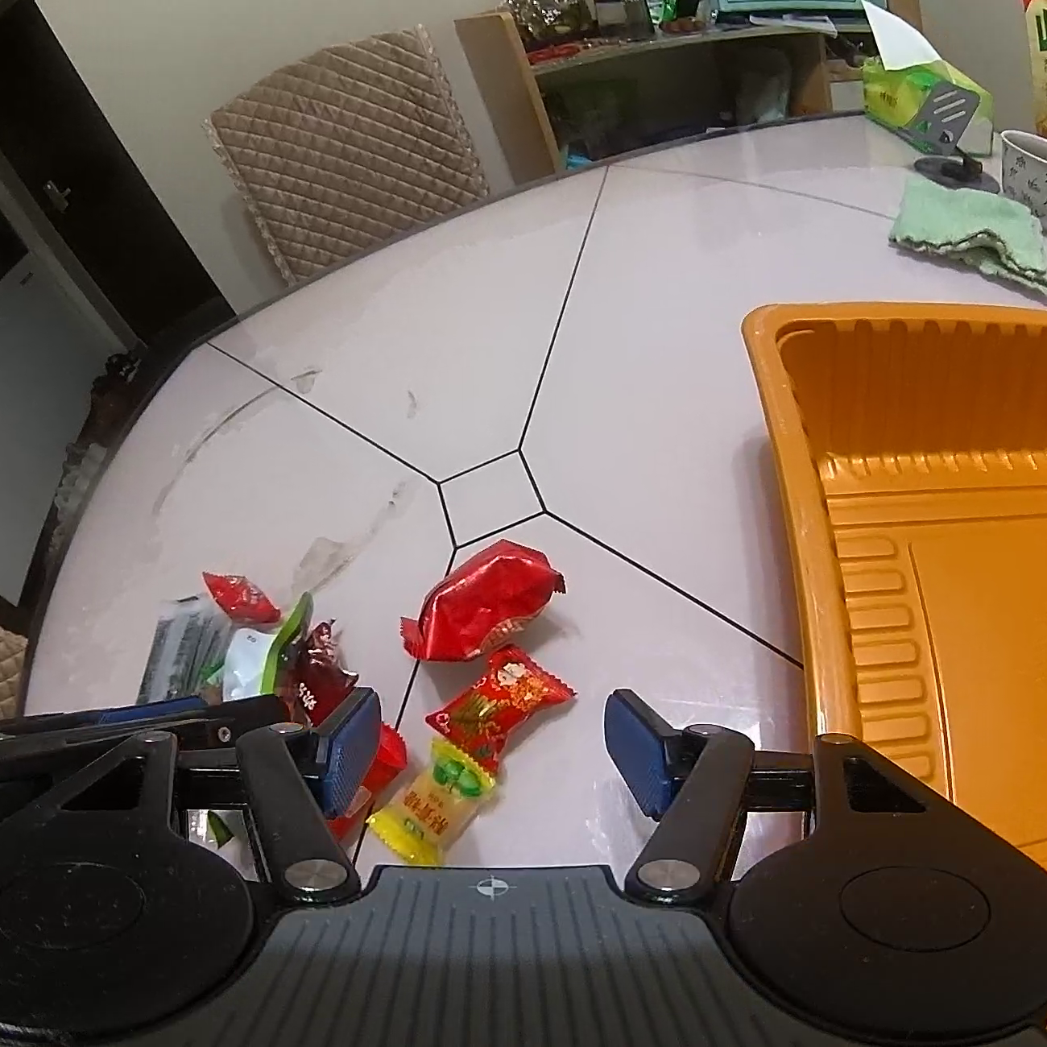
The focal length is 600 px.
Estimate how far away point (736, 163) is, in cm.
43.4
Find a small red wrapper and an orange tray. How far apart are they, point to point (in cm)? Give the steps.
Small red wrapper: at (503, 586), depth ≈ 22.4 cm
Orange tray: at (956, 452), depth ≈ 21.3 cm
Gap in the image plane ≈ 21.7 cm
Depth gap = 22.4 - 21.3 = 1.1 cm
Straight-line distance = √(gap in the image plane² + depth gap²) = √(21.7² + 1.1²) = 21.7 cm
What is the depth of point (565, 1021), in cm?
3.8
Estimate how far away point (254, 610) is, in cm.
28.2
